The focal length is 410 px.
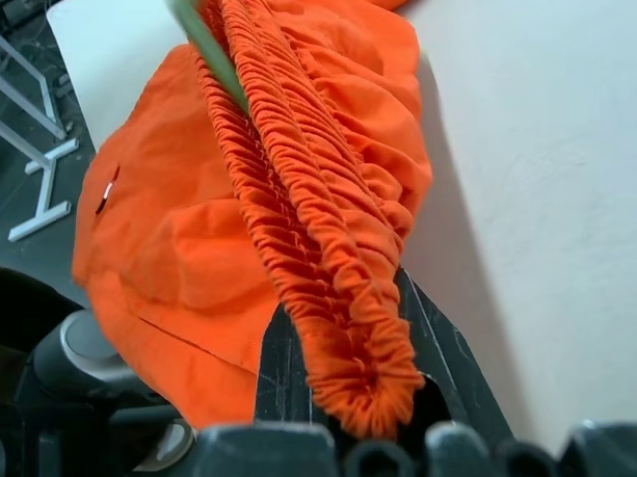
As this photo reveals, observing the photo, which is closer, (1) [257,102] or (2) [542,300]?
(1) [257,102]

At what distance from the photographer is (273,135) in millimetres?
77

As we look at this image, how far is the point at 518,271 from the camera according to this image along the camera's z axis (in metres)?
0.182

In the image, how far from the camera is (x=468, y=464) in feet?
0.164

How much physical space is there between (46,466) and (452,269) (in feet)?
1.070

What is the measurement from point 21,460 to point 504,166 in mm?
375

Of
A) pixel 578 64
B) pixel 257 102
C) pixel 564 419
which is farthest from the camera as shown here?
pixel 578 64

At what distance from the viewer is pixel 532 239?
187 millimetres

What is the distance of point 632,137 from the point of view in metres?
0.191

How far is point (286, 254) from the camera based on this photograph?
0.220 feet

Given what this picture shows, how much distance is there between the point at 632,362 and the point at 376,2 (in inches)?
10.20

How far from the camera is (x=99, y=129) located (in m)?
0.389

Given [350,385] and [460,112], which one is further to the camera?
[460,112]

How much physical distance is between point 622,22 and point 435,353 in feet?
0.862

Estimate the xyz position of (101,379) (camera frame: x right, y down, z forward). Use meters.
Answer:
(-0.197, 0.128, 0.370)

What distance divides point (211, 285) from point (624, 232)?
17.2 centimetres

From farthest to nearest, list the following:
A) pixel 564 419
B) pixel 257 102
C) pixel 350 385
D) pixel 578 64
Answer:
pixel 578 64, pixel 564 419, pixel 257 102, pixel 350 385

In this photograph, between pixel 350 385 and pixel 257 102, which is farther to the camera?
pixel 257 102

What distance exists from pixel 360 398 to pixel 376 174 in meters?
0.064

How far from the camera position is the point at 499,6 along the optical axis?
0.269 m

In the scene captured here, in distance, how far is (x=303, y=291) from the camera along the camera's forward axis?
0.065 meters

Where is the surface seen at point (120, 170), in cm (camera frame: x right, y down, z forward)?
(-11.4, -3.9, 23.4)

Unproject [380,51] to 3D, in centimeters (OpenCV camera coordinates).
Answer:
(3.0, -9.0, 19.5)
